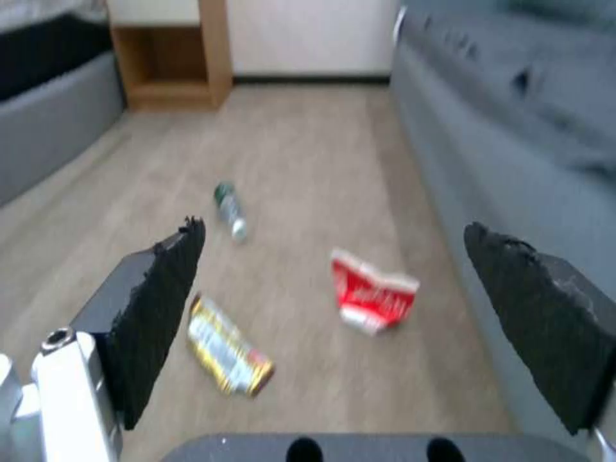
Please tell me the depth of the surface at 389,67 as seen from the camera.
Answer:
1582 millimeters
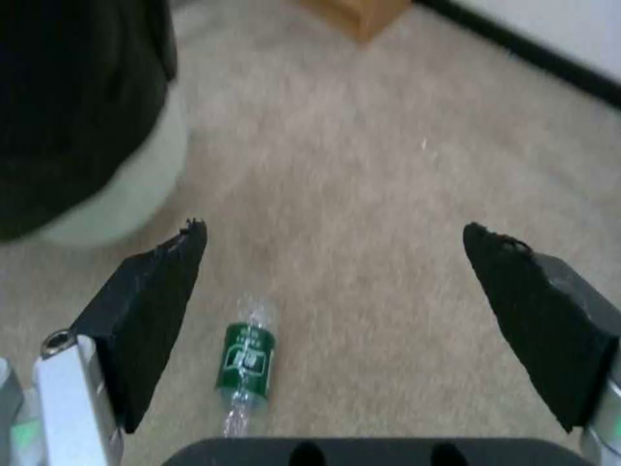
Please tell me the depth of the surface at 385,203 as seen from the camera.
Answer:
546 millimeters
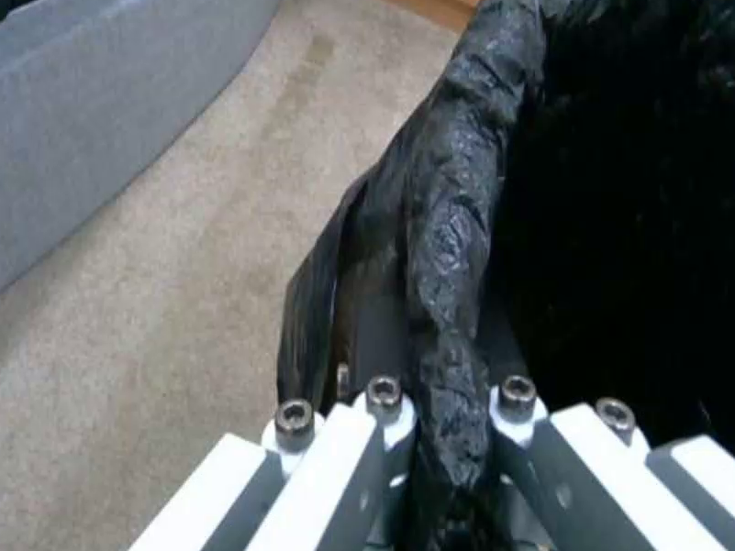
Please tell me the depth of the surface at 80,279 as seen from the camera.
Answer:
510 millimeters
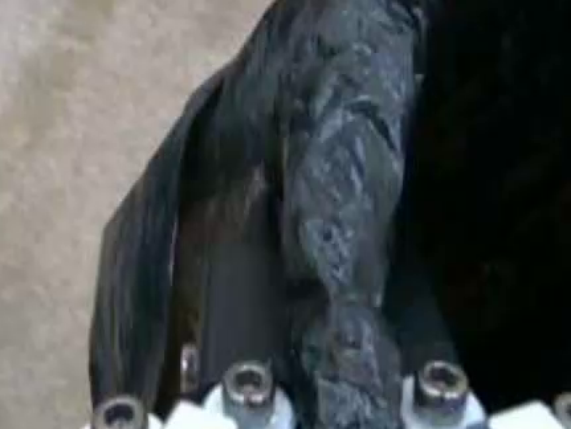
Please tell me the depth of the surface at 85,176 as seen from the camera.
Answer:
545 millimeters
